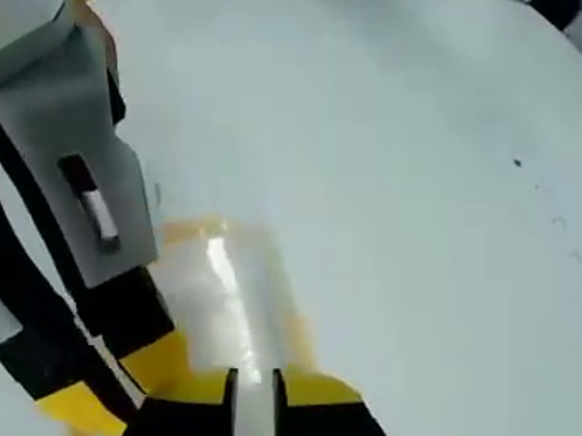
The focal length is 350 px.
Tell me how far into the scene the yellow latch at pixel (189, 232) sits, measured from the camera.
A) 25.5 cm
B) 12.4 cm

A) 25.5 cm

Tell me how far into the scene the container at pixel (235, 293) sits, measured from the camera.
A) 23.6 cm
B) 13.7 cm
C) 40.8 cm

A) 23.6 cm

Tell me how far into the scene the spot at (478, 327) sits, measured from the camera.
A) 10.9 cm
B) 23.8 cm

B) 23.8 cm

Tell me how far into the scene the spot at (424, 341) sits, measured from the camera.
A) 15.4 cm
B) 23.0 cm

B) 23.0 cm

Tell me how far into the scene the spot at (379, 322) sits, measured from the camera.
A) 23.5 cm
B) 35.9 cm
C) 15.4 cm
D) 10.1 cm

A) 23.5 cm

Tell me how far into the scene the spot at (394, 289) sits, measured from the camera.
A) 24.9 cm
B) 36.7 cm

A) 24.9 cm

